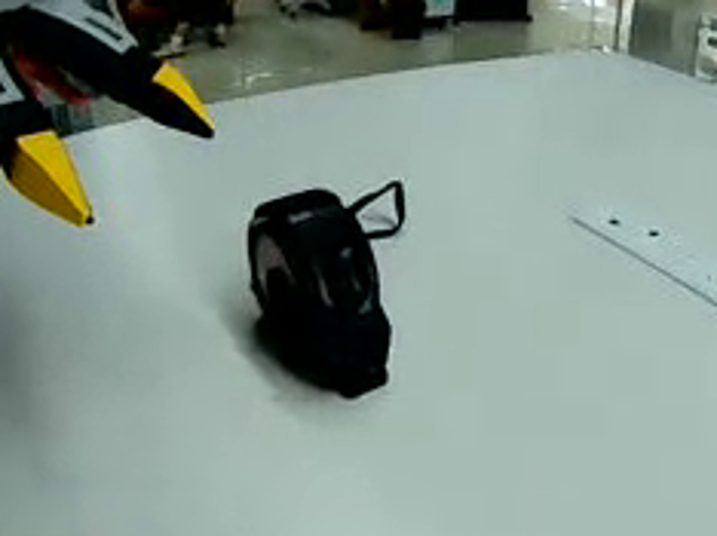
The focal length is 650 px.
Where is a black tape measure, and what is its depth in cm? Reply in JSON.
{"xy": [317, 283], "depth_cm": 31.1}
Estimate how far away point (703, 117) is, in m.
0.774
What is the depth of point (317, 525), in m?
0.262
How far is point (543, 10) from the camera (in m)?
5.116
